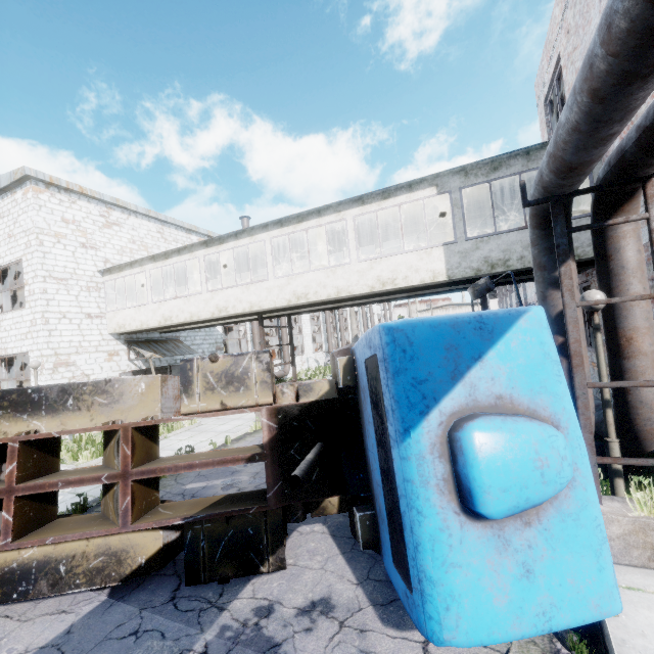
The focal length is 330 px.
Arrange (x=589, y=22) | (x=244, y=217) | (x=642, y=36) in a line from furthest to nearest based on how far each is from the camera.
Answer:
(x=244, y=217) → (x=589, y=22) → (x=642, y=36)

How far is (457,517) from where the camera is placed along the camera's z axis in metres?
2.78

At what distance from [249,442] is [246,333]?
50.6 feet

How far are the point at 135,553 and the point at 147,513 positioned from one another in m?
0.49

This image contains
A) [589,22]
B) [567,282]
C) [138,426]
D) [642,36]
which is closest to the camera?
[642,36]

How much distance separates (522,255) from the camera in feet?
28.2

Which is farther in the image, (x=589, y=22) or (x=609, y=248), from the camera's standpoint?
(x=589, y=22)

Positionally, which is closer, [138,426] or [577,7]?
[138,426]

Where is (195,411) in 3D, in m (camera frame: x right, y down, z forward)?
(-1.99, 1.27, 4.95)

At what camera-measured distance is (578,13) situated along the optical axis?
8219 millimetres

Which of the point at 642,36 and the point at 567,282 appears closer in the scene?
the point at 642,36

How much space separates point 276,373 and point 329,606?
2265 centimetres

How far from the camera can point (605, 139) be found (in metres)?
3.16

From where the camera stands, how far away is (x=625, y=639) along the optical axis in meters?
3.15

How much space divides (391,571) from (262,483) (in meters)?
4.59

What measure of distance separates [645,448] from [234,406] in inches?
250

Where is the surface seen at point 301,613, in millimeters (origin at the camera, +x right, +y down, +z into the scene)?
(-293, 3359, 3832)

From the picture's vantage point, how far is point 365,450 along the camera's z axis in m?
4.68

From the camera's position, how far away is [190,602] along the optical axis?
4180 millimetres

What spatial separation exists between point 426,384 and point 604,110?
275 centimetres

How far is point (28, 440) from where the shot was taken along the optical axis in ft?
15.3

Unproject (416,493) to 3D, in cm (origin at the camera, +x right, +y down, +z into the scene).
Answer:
(78, 146, 287)

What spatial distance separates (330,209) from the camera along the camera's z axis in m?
10.9
